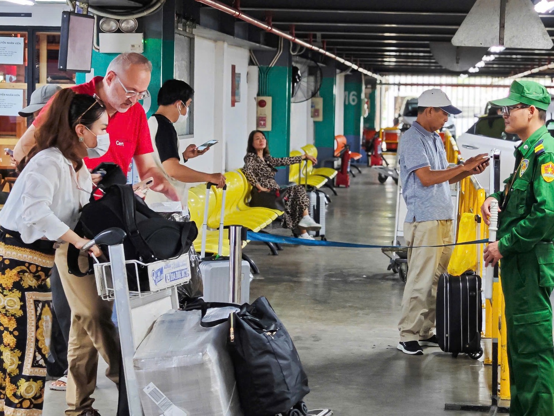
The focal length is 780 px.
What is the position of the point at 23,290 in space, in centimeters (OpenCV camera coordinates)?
(-106, 35, 327)

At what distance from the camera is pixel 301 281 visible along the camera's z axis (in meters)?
7.76

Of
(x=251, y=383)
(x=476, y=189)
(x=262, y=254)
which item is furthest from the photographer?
(x=262, y=254)

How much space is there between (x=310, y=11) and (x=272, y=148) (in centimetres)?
397

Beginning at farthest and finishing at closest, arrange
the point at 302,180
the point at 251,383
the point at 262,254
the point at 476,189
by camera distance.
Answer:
the point at 302,180, the point at 262,254, the point at 476,189, the point at 251,383

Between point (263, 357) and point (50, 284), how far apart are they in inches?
58.3

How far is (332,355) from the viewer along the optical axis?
17.1ft

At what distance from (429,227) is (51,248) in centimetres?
261

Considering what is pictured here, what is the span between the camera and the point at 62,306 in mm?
4264

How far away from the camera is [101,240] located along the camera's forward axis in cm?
296

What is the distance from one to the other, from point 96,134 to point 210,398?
48.5 inches

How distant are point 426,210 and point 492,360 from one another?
4.10ft

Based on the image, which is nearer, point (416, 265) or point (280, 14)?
point (416, 265)

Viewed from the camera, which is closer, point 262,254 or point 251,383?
point 251,383

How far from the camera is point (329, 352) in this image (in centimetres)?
529

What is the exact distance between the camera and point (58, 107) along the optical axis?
131 inches

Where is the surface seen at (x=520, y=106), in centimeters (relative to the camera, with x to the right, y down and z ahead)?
(116, -48, 370)

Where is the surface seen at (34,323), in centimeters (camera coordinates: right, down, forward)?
(-103, 49, 332)

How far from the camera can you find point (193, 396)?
314 centimetres

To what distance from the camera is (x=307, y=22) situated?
36.9 feet

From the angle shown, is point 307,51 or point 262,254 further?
point 307,51

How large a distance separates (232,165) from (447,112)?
761 cm

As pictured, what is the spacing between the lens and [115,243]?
2.98 metres
